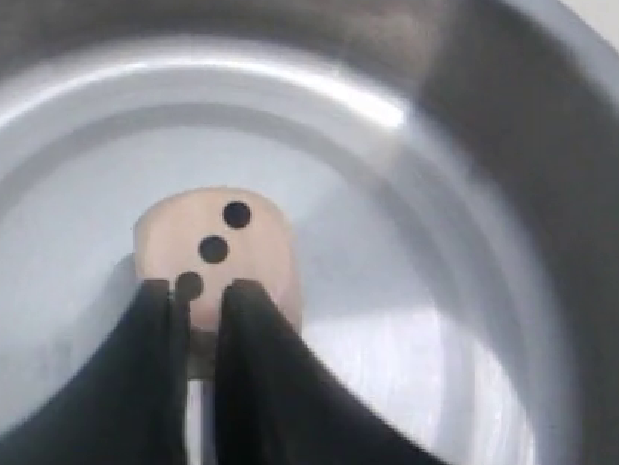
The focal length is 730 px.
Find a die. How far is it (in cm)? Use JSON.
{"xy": [203, 239], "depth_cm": 12.5}
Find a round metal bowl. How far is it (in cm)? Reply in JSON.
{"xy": [77, 54], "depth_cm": 17.9}
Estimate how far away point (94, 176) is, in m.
0.172
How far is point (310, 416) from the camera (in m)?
0.075
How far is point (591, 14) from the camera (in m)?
0.205
